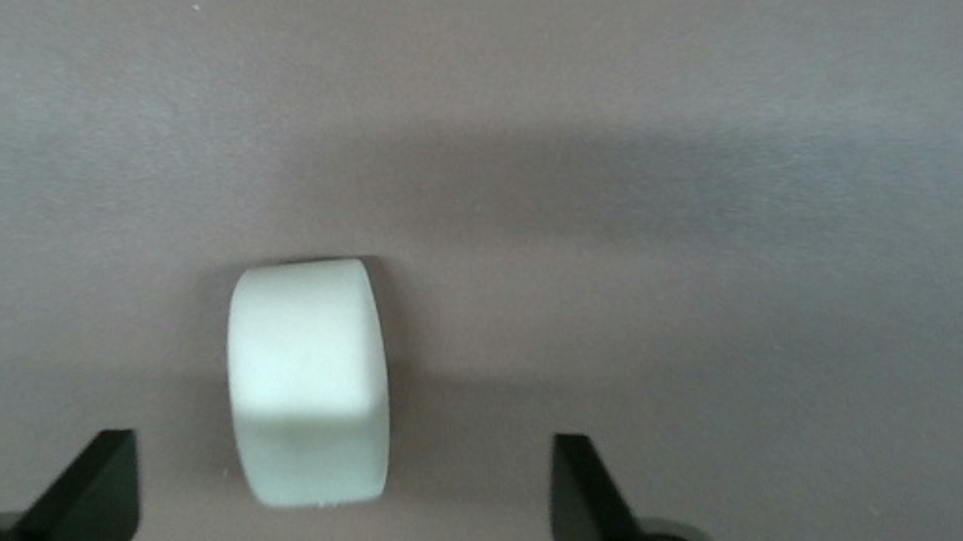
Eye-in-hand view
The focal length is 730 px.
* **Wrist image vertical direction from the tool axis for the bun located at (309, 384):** up
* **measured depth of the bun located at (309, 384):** 16.5 cm
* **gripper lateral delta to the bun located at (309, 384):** left: 0.8 cm
